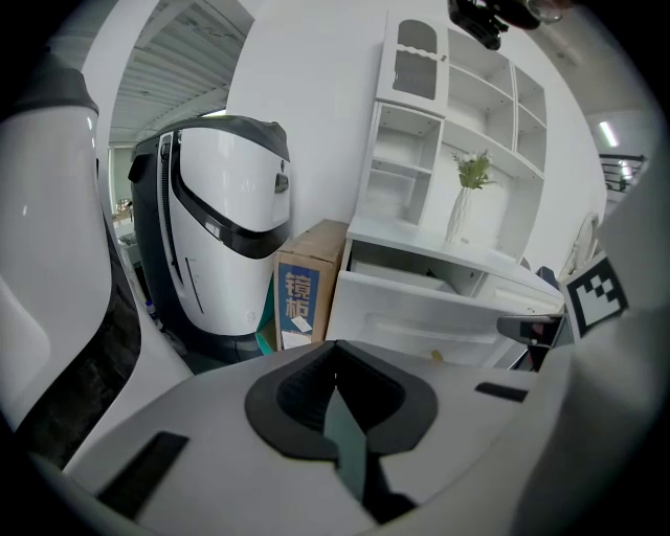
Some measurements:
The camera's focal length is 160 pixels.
Estimate the camera's range to the spot at x=327, y=260.
Answer:
approx. 14.6 in
For my depth test, please say which of the spot at x=225, y=299 and the spot at x=319, y=273 is the farther object.
Answer:
the spot at x=225, y=299
Give an estimate of the distance between the spot at x=421, y=197 and the spot at x=456, y=286.
Answer:
approx. 16.7 in
Please tell me the depth of the spot at x=456, y=286 as seen from the camera.
Answer:
approx. 17.0 in
How far does the camera sit from the spot at x=318, y=244?
Answer:
approx. 18.1 in
Which is nearer to us in this shot, the spot at x=205, y=288 or the spot at x=421, y=197?
Answer:
the spot at x=205, y=288
